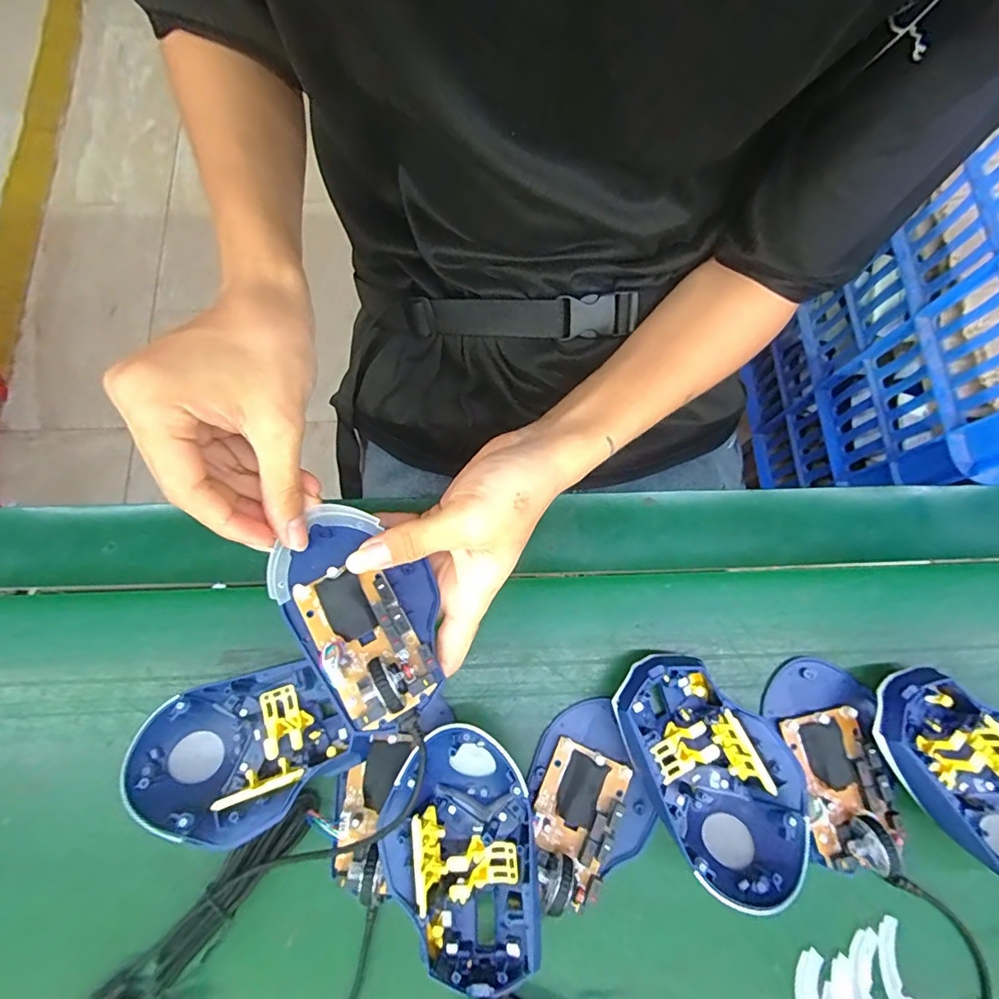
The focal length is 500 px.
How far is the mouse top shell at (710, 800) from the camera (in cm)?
27.2
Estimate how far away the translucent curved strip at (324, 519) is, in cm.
26.2
